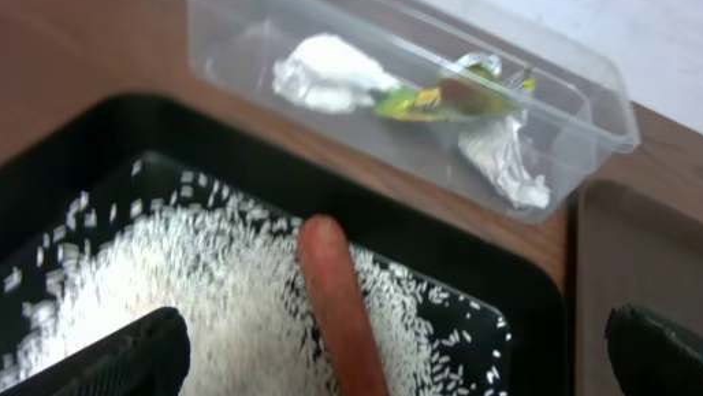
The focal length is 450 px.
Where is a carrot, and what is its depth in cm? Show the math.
Location: (324, 247)
Opposite edges: (319, 326), (365, 313)
Apparent size = sqrt((365 - 319)^2 + (326 - 313)^2) = 48 px
Physical size ≈ 2.3 cm
Depth = focal length * physical size / apparent size = 450 * 2.3 / 48 = 21.6 cm
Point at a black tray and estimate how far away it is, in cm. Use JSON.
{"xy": [138, 128], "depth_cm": 25.5}
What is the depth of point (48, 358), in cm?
18.0
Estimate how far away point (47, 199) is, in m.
0.214
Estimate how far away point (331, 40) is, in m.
0.277
